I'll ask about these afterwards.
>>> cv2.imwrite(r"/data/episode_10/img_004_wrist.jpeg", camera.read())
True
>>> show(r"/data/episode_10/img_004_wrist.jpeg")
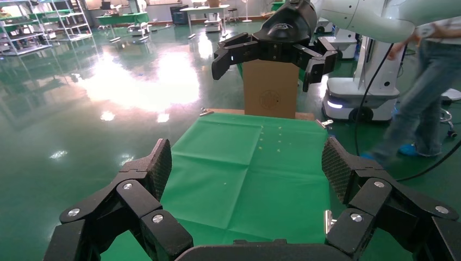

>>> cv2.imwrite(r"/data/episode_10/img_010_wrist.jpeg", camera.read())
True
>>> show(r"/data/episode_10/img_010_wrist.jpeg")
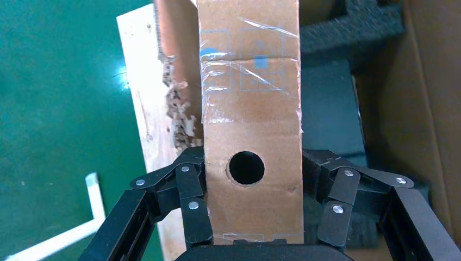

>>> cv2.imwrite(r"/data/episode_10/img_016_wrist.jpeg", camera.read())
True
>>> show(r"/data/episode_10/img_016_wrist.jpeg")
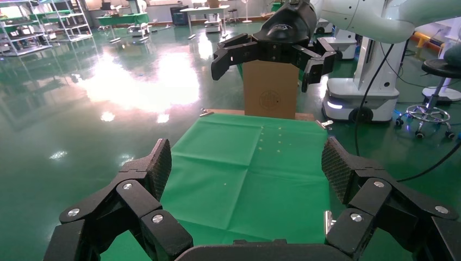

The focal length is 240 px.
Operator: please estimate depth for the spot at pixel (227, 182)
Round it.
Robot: Estimated at 73 cm.
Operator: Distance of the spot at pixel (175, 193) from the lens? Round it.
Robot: The spot at pixel (175, 193) sits about 69 cm away.
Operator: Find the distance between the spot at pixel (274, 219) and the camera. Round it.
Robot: That's 63 cm.
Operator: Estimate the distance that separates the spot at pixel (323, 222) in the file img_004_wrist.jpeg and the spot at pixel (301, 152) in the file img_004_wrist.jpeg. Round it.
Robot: My estimate is 30 cm.
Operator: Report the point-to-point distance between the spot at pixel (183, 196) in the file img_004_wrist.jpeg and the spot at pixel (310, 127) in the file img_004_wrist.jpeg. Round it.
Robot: Best guess: 63 cm.
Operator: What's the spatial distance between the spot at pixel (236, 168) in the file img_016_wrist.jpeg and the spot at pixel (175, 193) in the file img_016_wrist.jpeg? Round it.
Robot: ~22 cm
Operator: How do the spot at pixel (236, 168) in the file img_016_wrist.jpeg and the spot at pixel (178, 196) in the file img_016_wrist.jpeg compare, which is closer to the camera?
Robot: I'd say the spot at pixel (178, 196) in the file img_016_wrist.jpeg.
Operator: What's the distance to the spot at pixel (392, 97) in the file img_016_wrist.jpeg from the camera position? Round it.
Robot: Maybe 203 cm.
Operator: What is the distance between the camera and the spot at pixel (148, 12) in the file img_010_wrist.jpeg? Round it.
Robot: 40 cm.
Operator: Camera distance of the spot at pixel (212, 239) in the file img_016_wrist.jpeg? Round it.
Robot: I'd say 57 cm.
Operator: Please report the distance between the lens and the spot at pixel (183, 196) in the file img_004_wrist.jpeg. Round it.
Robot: I'd say 68 cm.
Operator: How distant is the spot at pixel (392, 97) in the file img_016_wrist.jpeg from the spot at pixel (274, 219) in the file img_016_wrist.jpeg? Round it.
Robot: About 198 cm apart.
